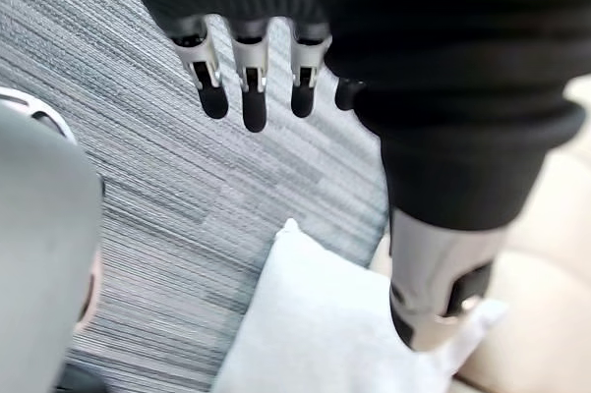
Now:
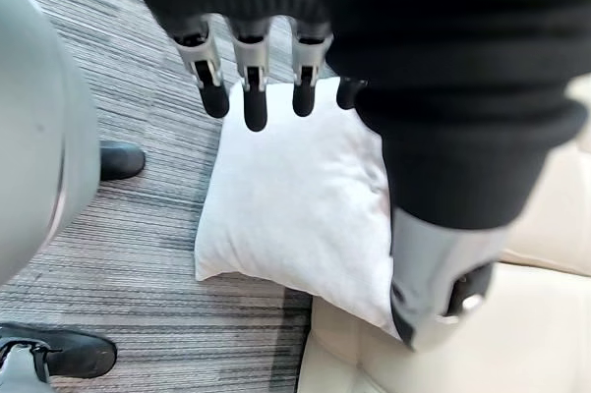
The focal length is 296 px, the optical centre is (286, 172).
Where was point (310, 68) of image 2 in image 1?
on the gripper
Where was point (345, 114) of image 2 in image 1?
hidden
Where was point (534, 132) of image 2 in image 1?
on the gripper
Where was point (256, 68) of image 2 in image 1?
on the gripper
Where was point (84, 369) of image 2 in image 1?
out of view
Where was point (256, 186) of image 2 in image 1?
[310, 277]
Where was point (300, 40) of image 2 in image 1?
on the gripper
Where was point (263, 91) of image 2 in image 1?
on the gripper
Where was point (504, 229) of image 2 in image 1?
on the gripper
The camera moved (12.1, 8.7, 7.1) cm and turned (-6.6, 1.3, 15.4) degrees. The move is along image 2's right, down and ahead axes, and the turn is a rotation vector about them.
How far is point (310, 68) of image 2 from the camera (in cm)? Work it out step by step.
In image 1: it moves with the camera, so can't triangulate
Estimated depth ≈ 15.1 cm
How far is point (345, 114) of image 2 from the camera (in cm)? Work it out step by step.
In image 1: hidden, so can't triangulate
Estimated depth ≈ 42.6 cm
